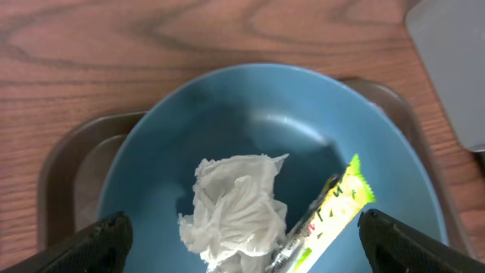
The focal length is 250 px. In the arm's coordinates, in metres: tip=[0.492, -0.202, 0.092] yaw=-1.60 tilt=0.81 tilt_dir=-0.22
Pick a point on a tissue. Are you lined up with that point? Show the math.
Tissue: at (233, 230)
Going straight down, the gripper lands at: (227, 223)
Error right in the image ≈ 0.003 m
Error up in the image ≈ -0.003 m
Image right, in the arm's axes = (cos(yaw), sin(yaw)) = (cos(-1.60), sin(-1.60)) = (-0.029, -1.000)
Image up, in the arm's axes = (-sin(yaw), cos(yaw)) = (1.000, -0.029)
Move = error right × image right + error up × image up = 0.003 × (-0.029, -1.000) + (-0.003) × (1.000, -0.029) = (-0.003, -0.003) m
Goal = tip + move = (0.492, -0.202) + (-0.003, -0.003) = (0.489, -0.205) m
Length of the move = √((-0.003)² + (-0.003)²) = 0.004 m
Lined up (within 0.02 m)? 0.004 < 0.02, so yes
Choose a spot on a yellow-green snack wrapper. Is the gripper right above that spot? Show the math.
Yellow-green snack wrapper: at (336, 208)
Going straight down, the gripper lands at: (227, 223)
Error right in the image ≈ 0.080 m
Error up in the image ≈ 0.011 m
Image right, in the arm's axes = (cos(yaw), sin(yaw)) = (cos(-1.60), sin(-1.60)) = (-0.029, -1.000)
Image up, in the arm's axes = (-sin(yaw), cos(yaw)) = (1.000, -0.029)
Move = error right × image right + error up × image up = 0.080 × (-0.029, -1.000) + 0.011 × (1.000, -0.029) = (0.009, -0.080) m
Goal = tip + move = (0.492, -0.202) + (0.009, -0.080) = (0.501, -0.282) m
Length of the move = √(0.009² + (-0.080)²) = 0.081 m
Lined up (within 0.02 m)? 0.081 ≥ 0.02, so no
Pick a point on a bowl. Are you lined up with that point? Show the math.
Bowl: at (271, 109)
Going straight down, the gripper lands at: (227, 223)
Error right in the image ≈ 0.034 m
Error up in the image ≈ 0.083 m
Image right, in the arm's axes = (cos(yaw), sin(yaw)) = (cos(-1.60), sin(-1.60)) = (-0.029, -1.000)
Image up, in the arm's axes = (-sin(yaw), cos(yaw)) = (1.000, -0.029)
Move = error right × image right + error up × image up = 0.034 × (-0.029, -1.000) + 0.083 × (1.000, -0.029) = (0.082, -0.036) m
Goal = tip + move = (0.492, -0.202) + (0.082, -0.036) = (0.574, -0.238) m
Length of the move = √(0.082² + (-0.036)²) = 0.090 m
Lined up (within 0.02 m)? 0.090 ≥ 0.02, so no
